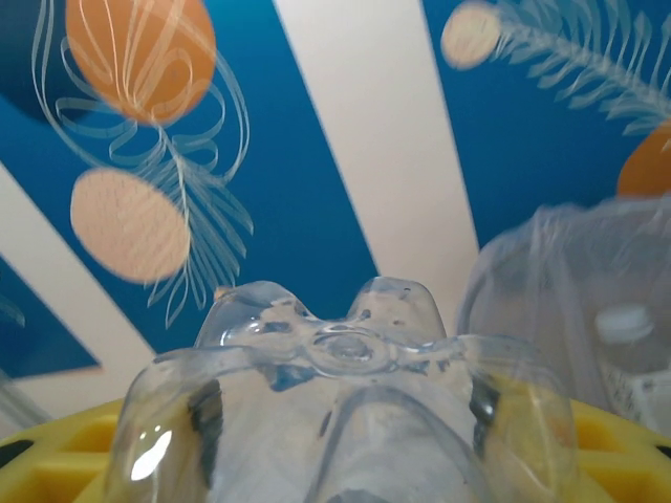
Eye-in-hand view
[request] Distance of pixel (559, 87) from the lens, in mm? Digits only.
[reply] 378
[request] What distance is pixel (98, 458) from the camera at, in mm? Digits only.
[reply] 60
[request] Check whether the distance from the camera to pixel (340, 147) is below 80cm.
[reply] yes
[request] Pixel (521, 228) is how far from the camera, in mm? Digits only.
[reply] 364
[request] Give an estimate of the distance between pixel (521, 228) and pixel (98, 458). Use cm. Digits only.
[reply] 36.8
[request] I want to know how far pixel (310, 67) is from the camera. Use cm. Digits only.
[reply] 40.2
